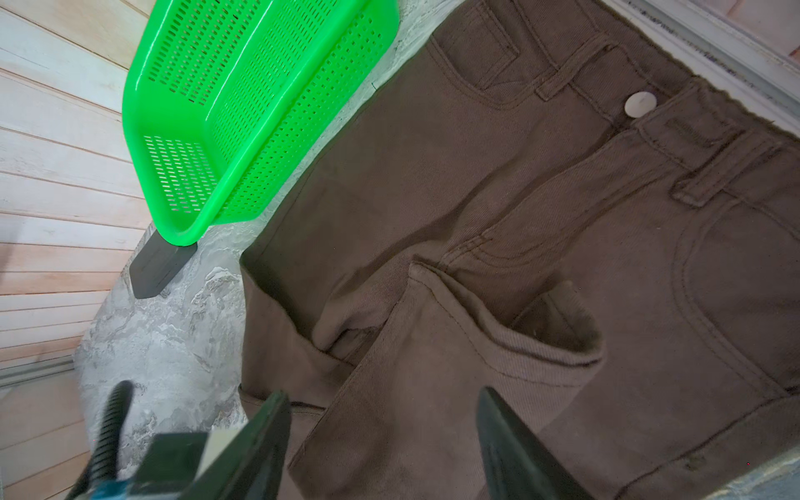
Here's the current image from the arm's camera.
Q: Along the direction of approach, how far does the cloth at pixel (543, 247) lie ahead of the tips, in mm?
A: 103
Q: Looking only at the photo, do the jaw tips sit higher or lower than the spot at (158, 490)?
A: higher
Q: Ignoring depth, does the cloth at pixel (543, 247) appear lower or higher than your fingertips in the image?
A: higher
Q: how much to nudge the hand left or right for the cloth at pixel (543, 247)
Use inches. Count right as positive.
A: 4.3
